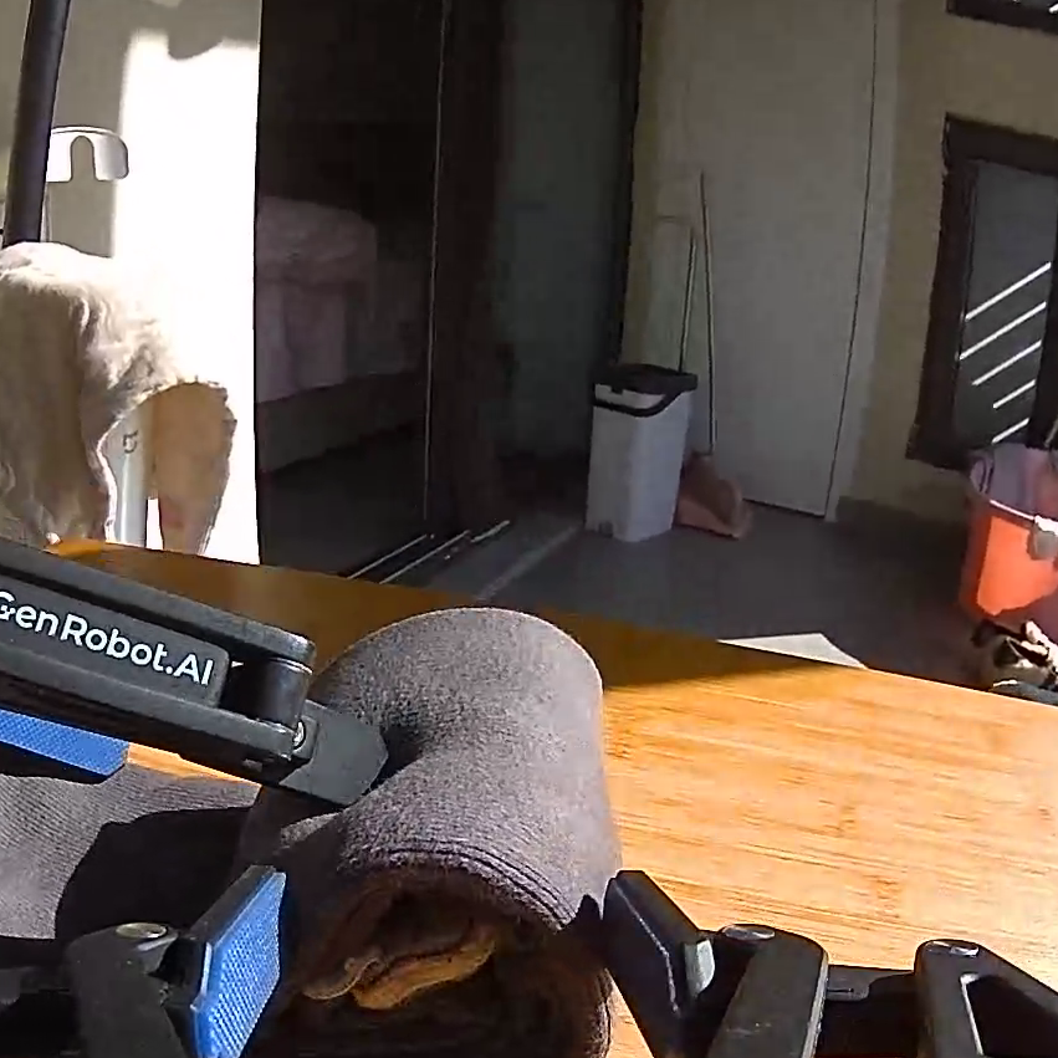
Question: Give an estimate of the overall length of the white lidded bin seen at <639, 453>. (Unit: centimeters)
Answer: I make the white lidded bin seen at <639, 453> about 41.5 cm.

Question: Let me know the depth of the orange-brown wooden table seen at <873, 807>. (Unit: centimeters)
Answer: 30.6 cm or so.

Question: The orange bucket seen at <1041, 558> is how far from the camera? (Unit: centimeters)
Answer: It's about 162.2 cm away.

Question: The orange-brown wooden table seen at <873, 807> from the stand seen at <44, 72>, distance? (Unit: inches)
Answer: Straight line: 25.1 in.

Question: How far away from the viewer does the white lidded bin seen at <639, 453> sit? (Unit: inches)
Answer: Estimated at 80.0 in.

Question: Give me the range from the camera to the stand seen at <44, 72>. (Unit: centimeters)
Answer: 48.0 cm.

